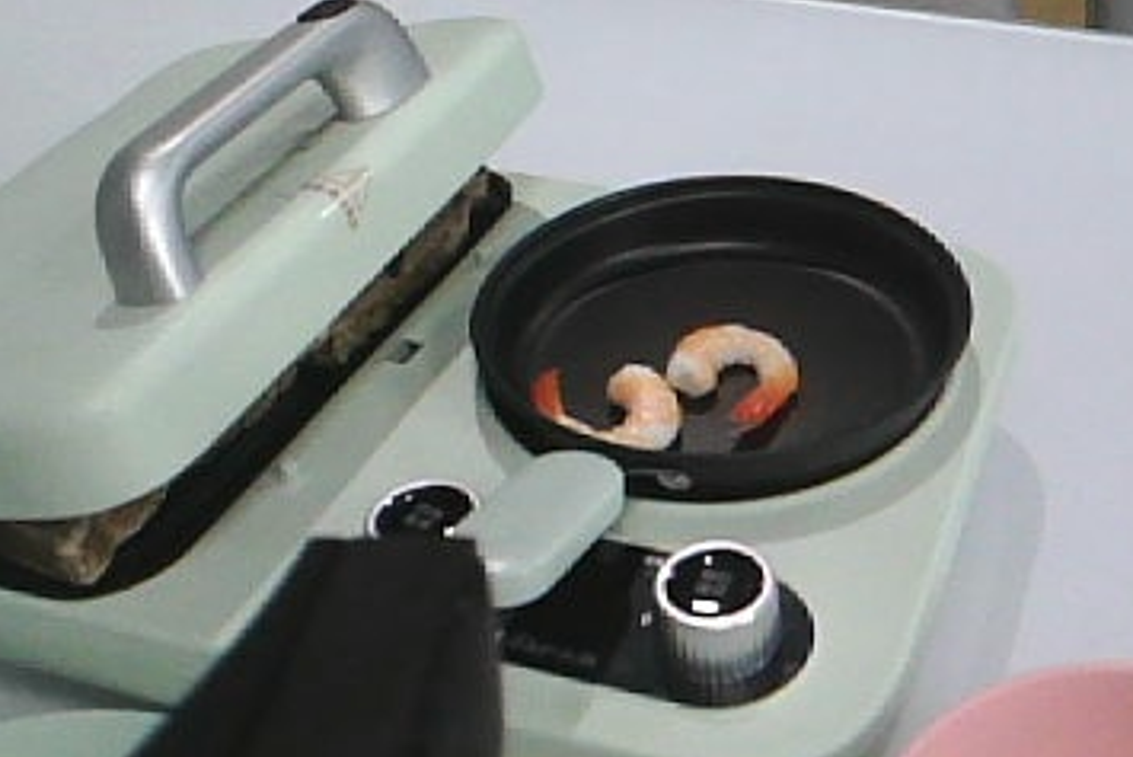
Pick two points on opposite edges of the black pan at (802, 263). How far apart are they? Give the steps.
Real size ≈ 15.6 cm
Edges: (473, 338), (965, 338)
Size in the image = 965 − 473 = 492 px
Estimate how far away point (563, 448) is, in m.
0.462
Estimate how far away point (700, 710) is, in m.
0.392
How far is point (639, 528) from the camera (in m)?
0.449
